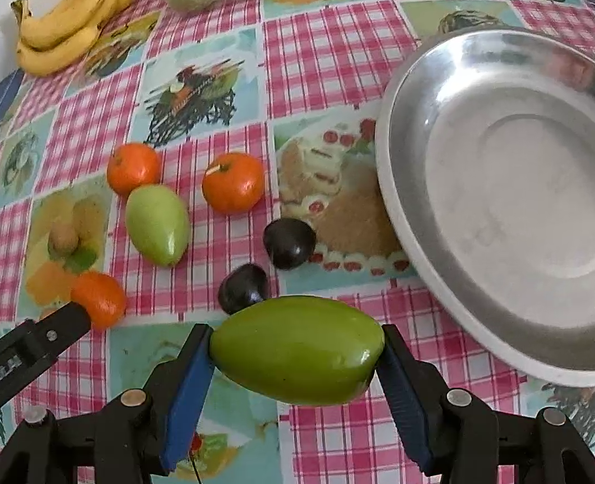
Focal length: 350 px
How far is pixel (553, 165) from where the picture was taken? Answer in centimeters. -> About 17.0 cm
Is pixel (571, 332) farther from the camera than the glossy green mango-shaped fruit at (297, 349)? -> Yes
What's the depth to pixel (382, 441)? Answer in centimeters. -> About 14.4 cm
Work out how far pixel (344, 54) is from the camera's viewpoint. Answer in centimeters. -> About 23.0 cm
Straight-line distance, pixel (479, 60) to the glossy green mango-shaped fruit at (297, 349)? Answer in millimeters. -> About 221 mm
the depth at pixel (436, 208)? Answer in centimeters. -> About 17.6 cm
